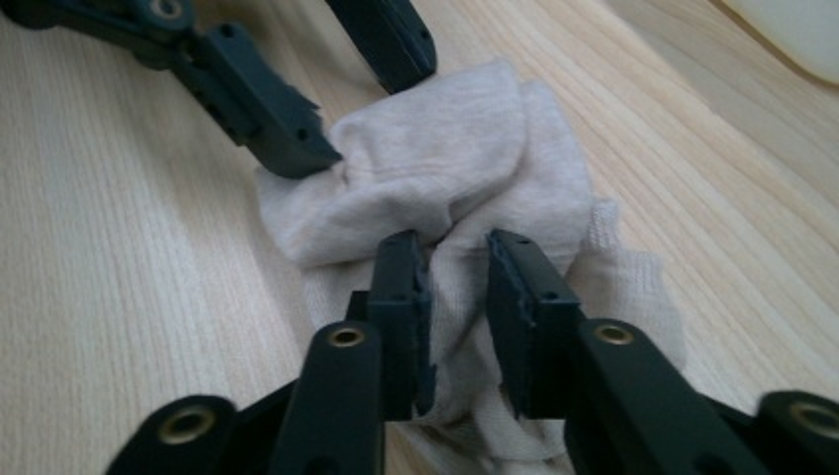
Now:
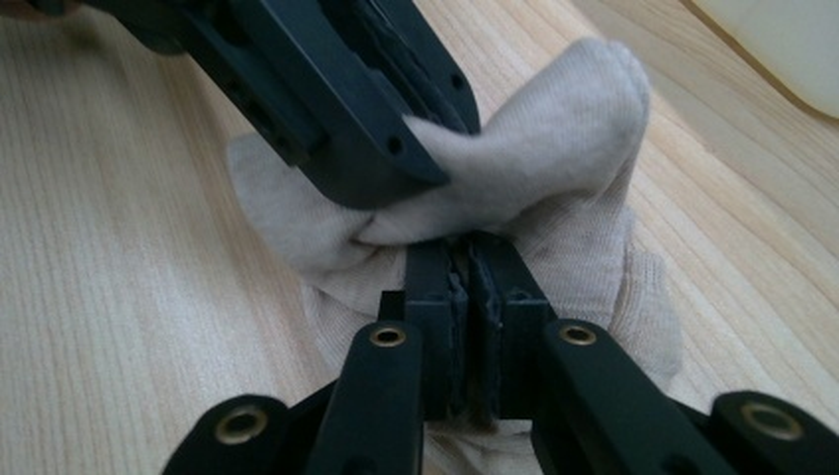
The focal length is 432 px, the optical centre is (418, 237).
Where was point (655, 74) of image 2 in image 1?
[663, 45]
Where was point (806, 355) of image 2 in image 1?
[805, 288]
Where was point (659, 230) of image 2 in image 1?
[668, 179]
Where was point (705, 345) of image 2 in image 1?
[711, 278]
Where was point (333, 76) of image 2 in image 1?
moved
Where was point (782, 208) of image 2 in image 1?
[783, 162]
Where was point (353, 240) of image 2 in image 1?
moved
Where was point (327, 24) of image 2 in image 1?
moved
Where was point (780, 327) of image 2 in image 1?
[781, 264]
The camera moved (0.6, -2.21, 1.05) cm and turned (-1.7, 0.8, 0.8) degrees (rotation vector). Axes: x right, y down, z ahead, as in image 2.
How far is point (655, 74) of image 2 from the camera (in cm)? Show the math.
In image 1: (663, 45)
Lens distortion: small
With the camera's turn undone = (663, 45) rotated by (1.7, -0.8, -0.8) degrees = (656, 28)
Disparity in y = 28 - 74 = -46 px
Pixels from centre = 28 - 237 = -209 px
Depth = (focal length · move down - pixels from centre · move ahead) / disparity = (432 · (-2.21) - (-209) · 1.05) / (-46) = (-954.72 - (-219.45)) / (-46) = -735.27 / (-46) = 16.0 cm
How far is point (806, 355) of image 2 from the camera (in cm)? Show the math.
In image 1: (805, 288)
Lens distortion: small
With the camera's turn undone = (805, 288) rotated by (1.7, -0.8, -0.8) degrees = (794, 269)
Disparity in y = 269 - 355 = -86 px
Pixels from centre = 269 - 237 = 32 px
Depth = (focal length · move down - pixels from centre · move ahead) / disparity = (432 · (-2.21) - 32 · 1.05) / (-86) = (-954.72 - 33.6) / (-86) = -988.32 / (-86) = 11.5 cm
